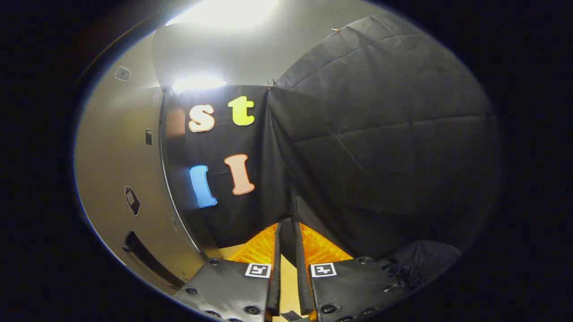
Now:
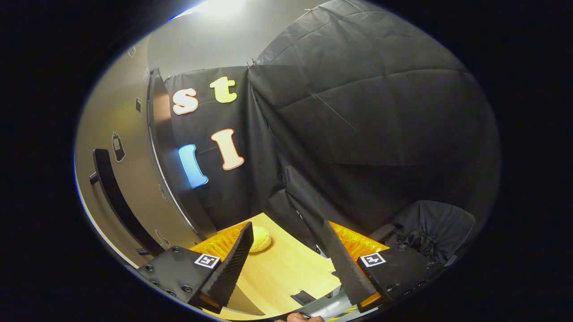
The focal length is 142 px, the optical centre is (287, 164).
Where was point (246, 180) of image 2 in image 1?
[254, 205]
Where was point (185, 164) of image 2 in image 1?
[195, 184]
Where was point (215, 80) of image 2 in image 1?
[234, 99]
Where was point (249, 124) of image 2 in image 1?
[263, 151]
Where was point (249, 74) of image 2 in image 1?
[269, 96]
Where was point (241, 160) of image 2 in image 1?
[251, 186]
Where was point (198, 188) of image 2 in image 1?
[206, 208]
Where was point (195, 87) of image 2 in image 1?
[213, 104]
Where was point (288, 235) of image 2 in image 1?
[288, 264]
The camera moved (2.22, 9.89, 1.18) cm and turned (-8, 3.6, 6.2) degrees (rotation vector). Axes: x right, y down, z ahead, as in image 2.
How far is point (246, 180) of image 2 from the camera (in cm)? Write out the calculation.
Match in image 1: (254, 205)
Lens distortion: too large to triangulate
Depth by eye ≈ 97.3 cm
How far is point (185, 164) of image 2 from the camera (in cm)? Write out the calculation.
Match in image 1: (195, 184)
Lens distortion: too large to triangulate
Depth by eye ≈ 69.0 cm
